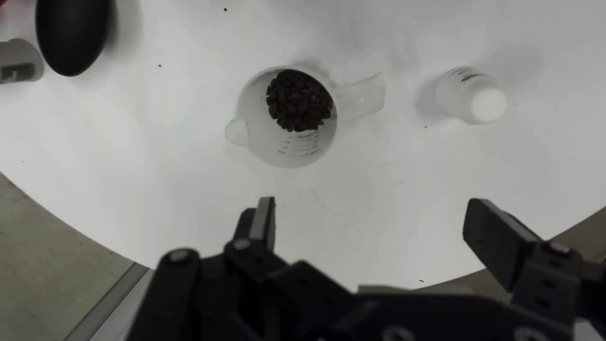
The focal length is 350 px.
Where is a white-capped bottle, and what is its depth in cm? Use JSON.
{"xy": [467, 97], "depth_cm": 26.5}
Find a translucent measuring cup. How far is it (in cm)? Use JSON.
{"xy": [279, 137], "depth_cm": 33.7}
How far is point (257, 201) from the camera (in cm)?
40.0
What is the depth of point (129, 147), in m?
0.401
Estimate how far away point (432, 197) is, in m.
0.363
